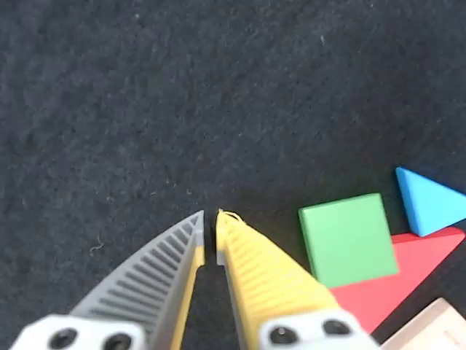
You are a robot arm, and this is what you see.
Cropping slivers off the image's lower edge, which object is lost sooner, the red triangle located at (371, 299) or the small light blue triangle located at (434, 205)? the red triangle
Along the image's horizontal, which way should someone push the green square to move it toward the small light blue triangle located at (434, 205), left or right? right
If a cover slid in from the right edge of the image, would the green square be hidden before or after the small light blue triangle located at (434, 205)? after
